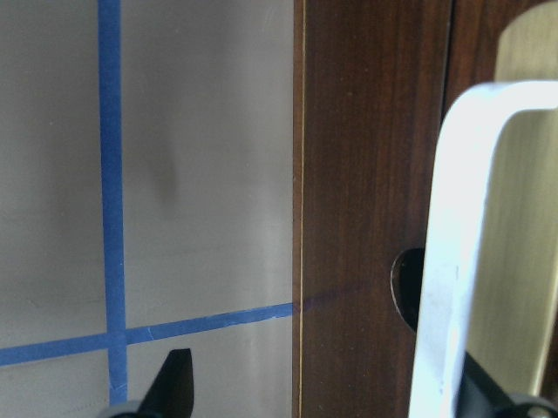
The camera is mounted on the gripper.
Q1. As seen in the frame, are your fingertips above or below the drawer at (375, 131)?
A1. below

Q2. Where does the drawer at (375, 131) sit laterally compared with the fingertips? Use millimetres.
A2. 31 to the right

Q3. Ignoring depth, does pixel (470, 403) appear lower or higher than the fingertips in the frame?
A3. lower

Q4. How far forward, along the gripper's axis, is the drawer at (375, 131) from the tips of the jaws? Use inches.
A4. 1.4

